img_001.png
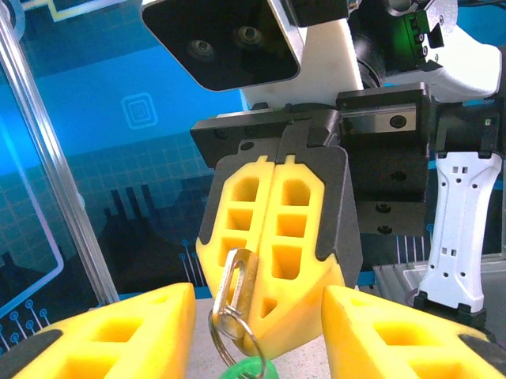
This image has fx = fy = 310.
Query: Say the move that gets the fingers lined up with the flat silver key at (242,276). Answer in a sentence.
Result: The end effector points straight at the flat silver key at (242,276) after shifting 0.2 in to the left and 0.3 in up.
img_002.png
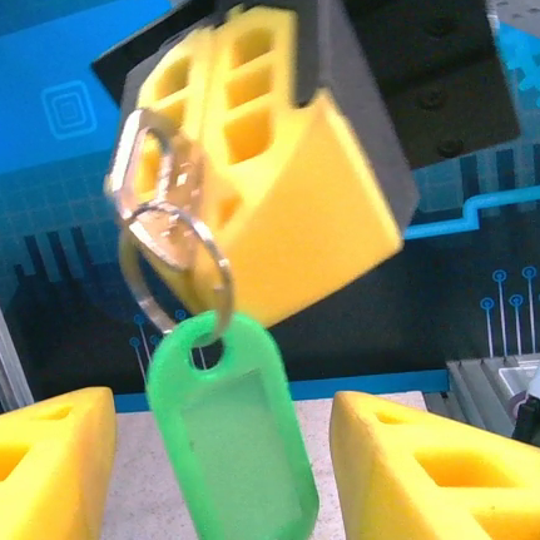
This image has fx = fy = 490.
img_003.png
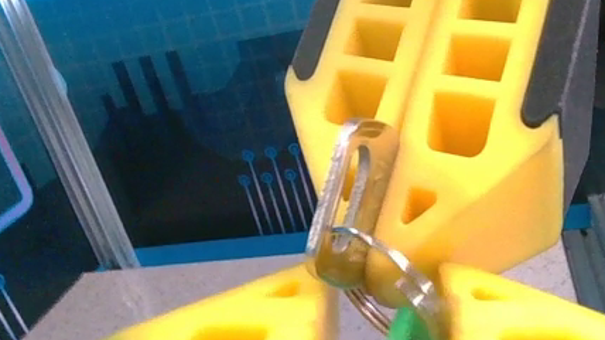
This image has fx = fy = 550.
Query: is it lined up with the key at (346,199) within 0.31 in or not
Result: no
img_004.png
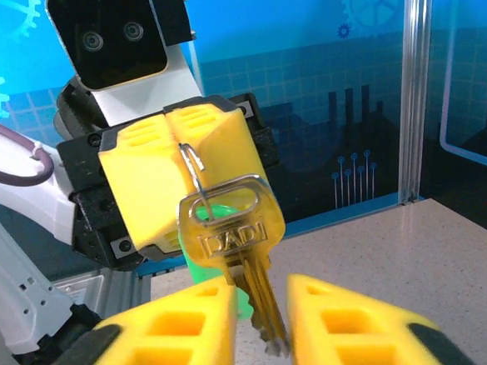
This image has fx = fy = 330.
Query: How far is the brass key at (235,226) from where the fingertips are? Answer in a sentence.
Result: Measured from the fingertips, the brass key at (235,226) is 1.0 in away.
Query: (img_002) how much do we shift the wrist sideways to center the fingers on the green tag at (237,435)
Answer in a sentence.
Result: I need to move sideways to line up with the green tag at (237,435), and the move is 0.1 in to the right.
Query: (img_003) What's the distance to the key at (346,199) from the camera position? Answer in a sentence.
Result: In camera coordinates, the key at (346,199) has a depth of 3.4 in.
